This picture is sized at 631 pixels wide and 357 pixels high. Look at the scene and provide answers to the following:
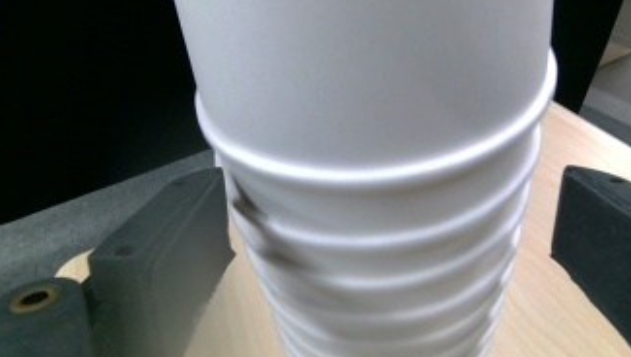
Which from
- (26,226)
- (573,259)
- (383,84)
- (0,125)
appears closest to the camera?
(383,84)

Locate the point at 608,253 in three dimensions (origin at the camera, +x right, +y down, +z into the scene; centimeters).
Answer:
(5.6, 1.4, 7.6)

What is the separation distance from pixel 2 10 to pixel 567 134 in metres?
1.126

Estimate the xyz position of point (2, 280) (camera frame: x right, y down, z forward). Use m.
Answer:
(-0.951, 0.311, 1.385)

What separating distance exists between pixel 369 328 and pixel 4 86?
126.0 cm

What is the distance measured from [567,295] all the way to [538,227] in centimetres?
7.1

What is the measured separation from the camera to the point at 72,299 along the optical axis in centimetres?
6.3

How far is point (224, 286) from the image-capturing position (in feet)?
1.304

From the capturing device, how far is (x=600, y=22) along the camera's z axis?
101.6 centimetres

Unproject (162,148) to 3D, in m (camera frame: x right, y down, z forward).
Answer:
(-0.455, -0.091, 1.304)

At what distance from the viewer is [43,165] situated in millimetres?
1257

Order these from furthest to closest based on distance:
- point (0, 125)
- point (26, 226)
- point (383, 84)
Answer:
point (26, 226)
point (0, 125)
point (383, 84)

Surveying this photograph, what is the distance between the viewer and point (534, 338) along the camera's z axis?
30.7 centimetres

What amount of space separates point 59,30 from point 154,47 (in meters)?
0.201

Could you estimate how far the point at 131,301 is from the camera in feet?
0.221

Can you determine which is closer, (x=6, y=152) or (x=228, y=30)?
(x=228, y=30)

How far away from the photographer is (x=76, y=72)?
42.89 inches

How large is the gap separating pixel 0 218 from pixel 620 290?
1608 mm

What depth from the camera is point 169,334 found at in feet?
0.237

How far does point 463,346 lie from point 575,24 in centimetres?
113.6

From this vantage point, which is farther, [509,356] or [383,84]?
[509,356]

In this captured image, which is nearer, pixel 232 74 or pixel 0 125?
pixel 232 74

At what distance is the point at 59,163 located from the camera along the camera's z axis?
126.1 cm
